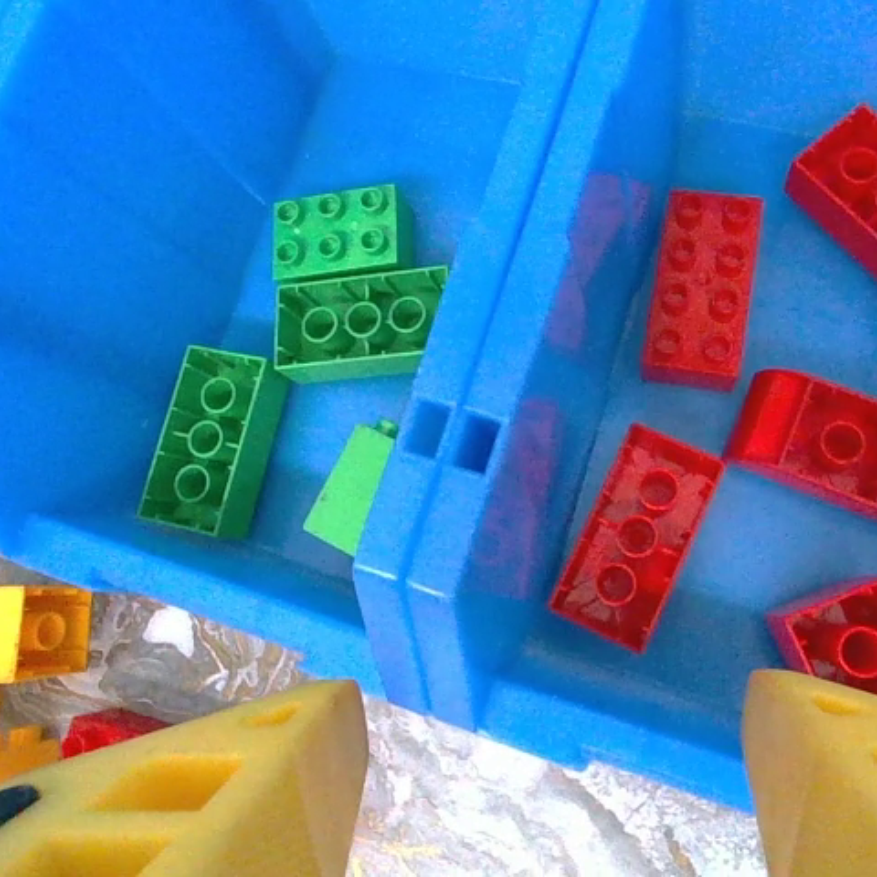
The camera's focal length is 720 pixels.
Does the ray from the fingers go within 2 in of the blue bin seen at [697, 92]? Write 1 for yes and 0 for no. 0
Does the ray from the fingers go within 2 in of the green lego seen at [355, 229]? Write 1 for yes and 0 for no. 0
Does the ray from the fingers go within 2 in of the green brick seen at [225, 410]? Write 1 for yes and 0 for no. 0
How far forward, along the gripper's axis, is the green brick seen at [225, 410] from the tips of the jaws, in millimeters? 159 mm
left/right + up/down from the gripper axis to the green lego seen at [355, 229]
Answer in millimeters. 70 mm to the left, 31 mm up
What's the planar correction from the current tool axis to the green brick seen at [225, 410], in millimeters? 112 mm to the left, 25 mm down
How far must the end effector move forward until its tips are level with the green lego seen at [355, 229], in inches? 7.8 in
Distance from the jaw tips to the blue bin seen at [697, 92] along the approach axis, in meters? 0.222 m
